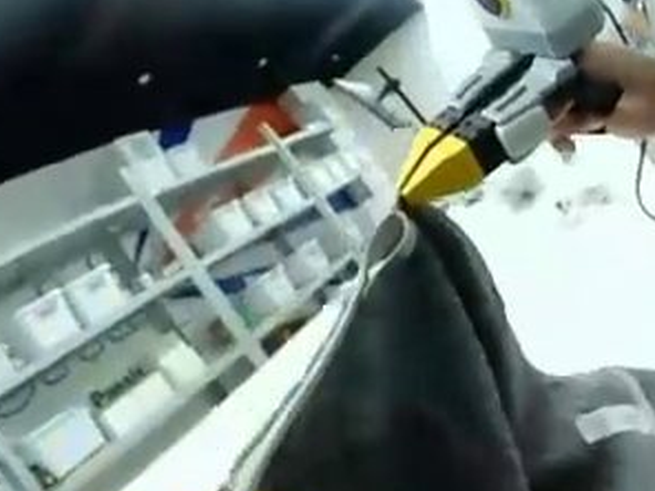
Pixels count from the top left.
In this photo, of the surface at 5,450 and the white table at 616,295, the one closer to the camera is the white table at 616,295.
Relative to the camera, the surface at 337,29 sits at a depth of 4.91 m.
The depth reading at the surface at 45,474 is 1.81 m.
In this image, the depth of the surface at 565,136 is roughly 0.29 m.
